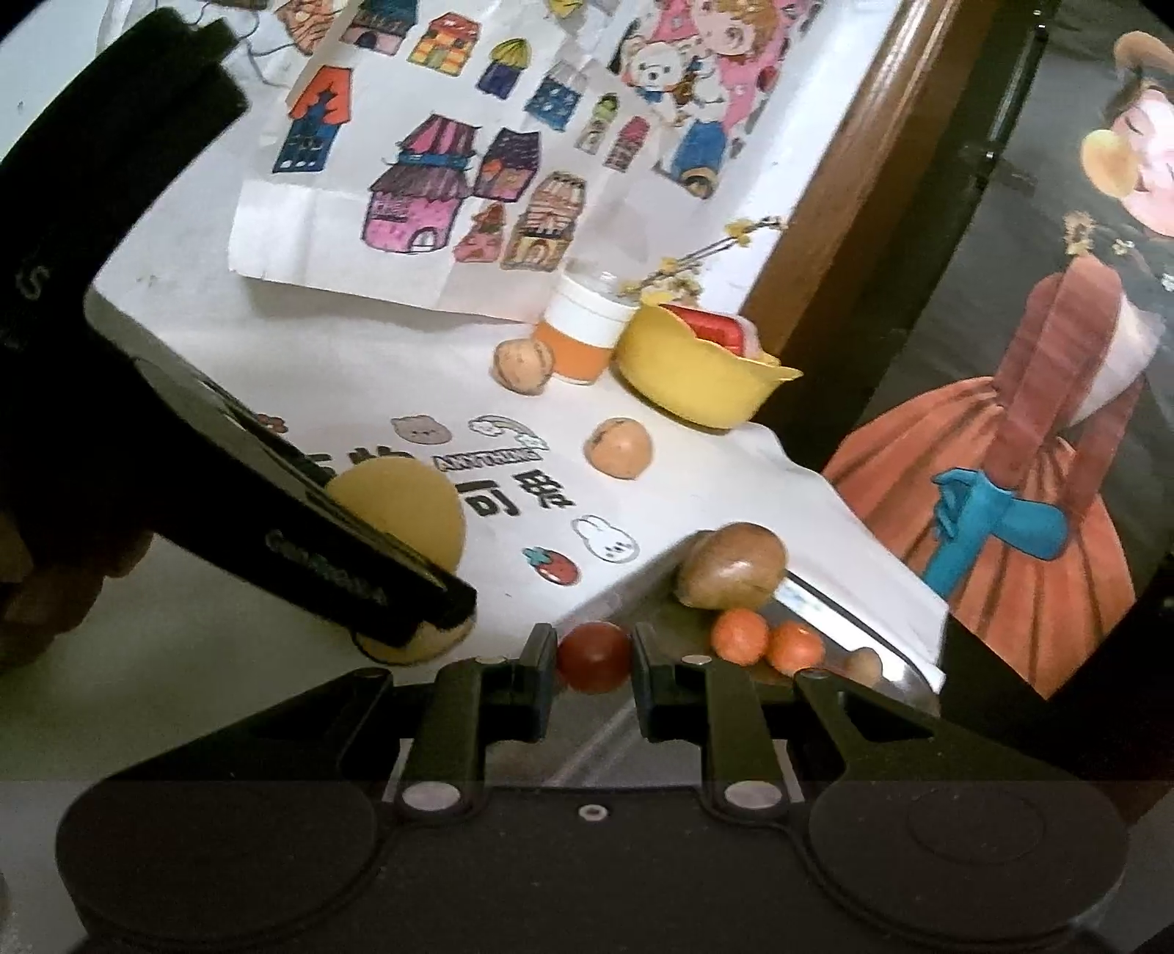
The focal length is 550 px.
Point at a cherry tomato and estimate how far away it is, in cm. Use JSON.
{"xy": [593, 655], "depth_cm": 13.8}
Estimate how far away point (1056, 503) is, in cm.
62.7
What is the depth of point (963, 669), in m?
0.756
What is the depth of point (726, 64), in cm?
43.9
